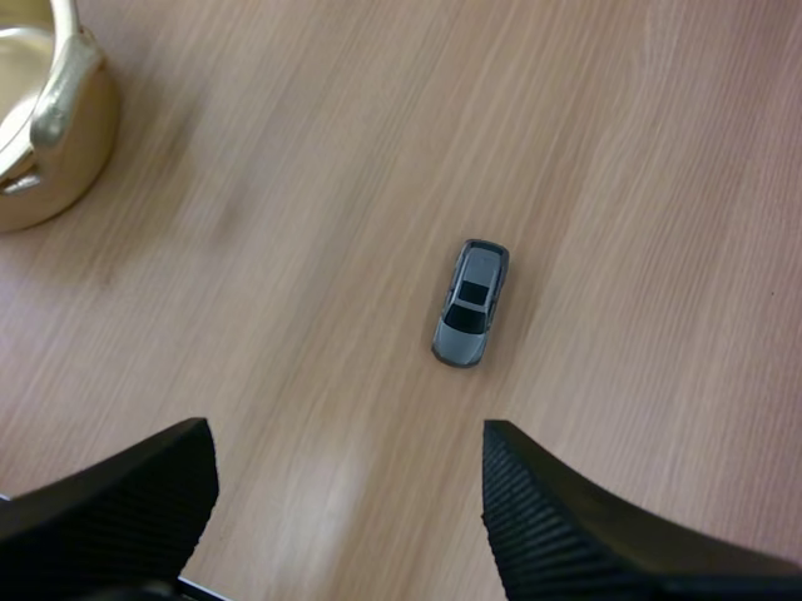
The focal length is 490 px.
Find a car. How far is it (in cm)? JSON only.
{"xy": [480, 272], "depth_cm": 24.7}
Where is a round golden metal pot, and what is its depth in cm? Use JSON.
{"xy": [59, 103], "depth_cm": 19.3}
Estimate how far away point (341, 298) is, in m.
0.266
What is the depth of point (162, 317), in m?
0.265
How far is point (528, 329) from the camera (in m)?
0.263
